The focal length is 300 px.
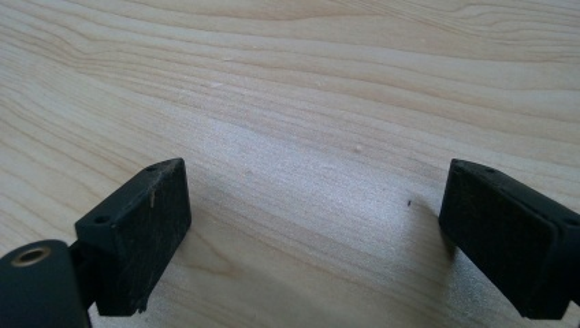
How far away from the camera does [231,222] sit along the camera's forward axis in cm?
9.9

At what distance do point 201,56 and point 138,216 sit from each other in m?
0.09

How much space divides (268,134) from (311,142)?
0.65 inches

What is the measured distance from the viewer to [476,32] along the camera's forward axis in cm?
13.9

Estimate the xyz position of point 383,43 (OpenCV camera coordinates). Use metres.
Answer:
(0.043, -0.055, 0.136)

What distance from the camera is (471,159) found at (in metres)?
0.11

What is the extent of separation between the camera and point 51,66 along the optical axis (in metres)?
0.13

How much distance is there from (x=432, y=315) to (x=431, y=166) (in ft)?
0.16

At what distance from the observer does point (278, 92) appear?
0.12m

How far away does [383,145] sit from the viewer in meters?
0.11

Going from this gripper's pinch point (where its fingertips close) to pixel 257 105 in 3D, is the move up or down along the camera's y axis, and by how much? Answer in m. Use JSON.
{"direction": "up", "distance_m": 0.030}

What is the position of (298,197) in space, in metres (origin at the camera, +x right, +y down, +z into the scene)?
(0.003, 0.012, 0.103)

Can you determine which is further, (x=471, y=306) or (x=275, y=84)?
(x=275, y=84)

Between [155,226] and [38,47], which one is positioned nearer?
[155,226]

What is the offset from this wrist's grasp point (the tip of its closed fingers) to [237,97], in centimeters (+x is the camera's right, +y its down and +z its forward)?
(-3.0, -3.4, 0.9)

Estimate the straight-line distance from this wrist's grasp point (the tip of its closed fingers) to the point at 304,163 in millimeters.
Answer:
8

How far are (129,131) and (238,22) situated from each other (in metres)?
0.07

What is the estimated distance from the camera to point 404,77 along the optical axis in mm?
127

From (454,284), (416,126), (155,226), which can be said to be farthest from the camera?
(416,126)

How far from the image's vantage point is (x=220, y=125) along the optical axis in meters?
0.12

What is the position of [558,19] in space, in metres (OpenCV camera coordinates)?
(0.129, -0.069, 0.142)

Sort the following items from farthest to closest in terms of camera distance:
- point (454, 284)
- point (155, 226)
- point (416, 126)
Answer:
point (416, 126) → point (454, 284) → point (155, 226)

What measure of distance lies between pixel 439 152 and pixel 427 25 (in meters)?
0.07

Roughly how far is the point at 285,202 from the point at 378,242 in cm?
3.3

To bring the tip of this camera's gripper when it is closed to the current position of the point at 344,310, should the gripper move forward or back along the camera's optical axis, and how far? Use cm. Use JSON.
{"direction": "back", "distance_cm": 2.5}

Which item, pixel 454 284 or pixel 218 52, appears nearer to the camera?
pixel 454 284

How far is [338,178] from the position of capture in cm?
10.6
